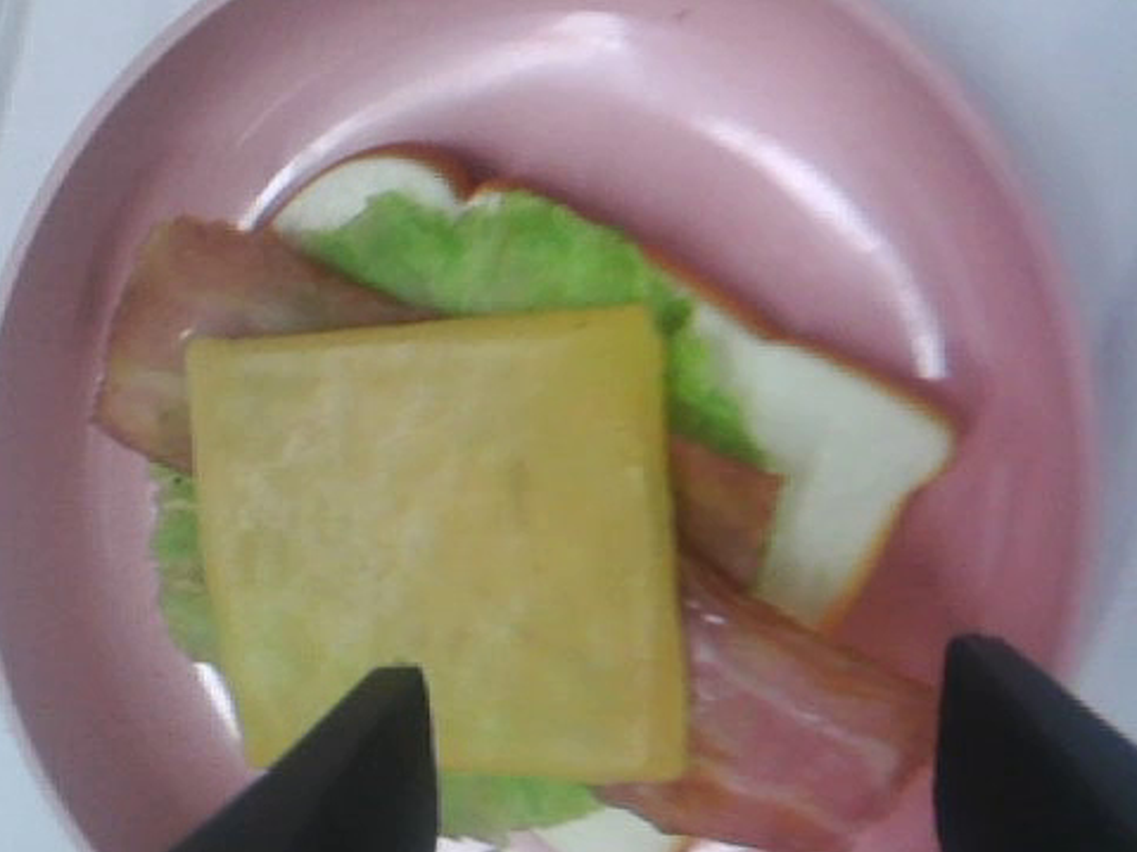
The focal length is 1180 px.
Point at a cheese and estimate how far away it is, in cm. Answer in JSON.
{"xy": [433, 494], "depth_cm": 20.2}
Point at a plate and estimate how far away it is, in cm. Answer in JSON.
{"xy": [644, 62], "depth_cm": 21.9}
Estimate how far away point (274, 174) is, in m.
0.232
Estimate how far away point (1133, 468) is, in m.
0.220
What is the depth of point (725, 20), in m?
0.209
